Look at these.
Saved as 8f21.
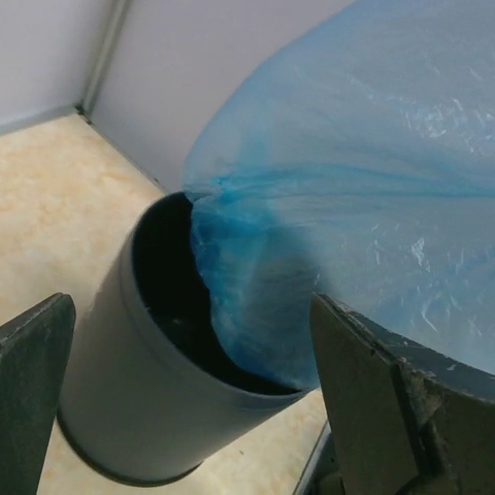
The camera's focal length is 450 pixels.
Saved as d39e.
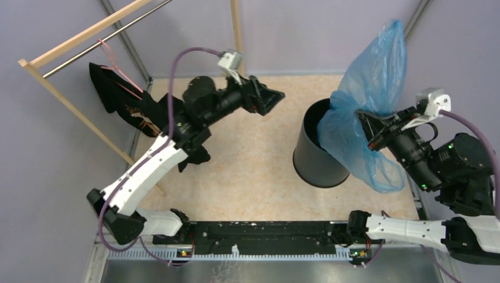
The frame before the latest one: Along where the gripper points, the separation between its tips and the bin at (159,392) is 0.063 m.
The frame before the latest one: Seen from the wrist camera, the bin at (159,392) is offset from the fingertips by 0.026 m left.
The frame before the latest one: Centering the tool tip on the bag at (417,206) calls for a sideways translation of 0.131 m right.
